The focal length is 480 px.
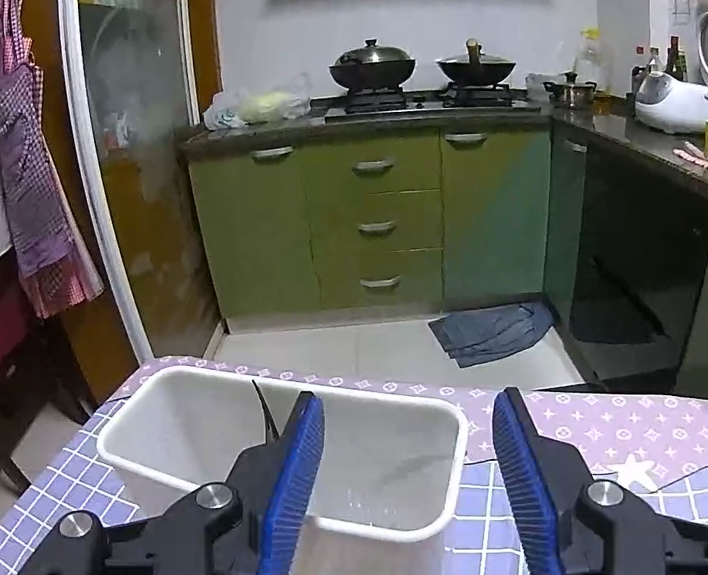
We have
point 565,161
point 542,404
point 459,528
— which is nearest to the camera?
point 459,528

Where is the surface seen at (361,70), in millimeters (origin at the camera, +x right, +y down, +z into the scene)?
(14, -780, 1592)

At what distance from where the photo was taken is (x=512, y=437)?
9.8 cm

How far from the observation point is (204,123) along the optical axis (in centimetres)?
174.0

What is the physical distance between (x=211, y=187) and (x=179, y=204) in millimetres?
129

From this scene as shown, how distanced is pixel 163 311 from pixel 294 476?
144.9 centimetres

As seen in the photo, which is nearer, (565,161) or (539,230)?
(565,161)

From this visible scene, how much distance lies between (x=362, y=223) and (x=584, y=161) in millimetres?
787

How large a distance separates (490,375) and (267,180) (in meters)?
1.014

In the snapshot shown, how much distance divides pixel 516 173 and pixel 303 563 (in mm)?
1612

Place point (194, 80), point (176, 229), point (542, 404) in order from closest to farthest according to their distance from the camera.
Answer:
point (542, 404) → point (176, 229) → point (194, 80)

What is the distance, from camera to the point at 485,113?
4.866ft

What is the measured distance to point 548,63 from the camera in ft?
6.087

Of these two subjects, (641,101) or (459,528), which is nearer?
(459,528)

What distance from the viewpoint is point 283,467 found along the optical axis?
9.0 centimetres

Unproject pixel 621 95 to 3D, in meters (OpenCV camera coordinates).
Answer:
(1.122, -0.835, 1.683)

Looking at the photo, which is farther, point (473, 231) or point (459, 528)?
point (473, 231)

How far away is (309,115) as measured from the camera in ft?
5.610

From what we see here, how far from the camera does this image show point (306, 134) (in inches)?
60.28

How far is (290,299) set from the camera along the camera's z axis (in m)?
1.846

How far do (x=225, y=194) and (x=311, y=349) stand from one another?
654 millimetres

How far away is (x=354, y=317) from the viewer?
187.9cm

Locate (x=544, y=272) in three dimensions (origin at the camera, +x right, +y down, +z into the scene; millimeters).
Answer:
(745, -59, 1763)
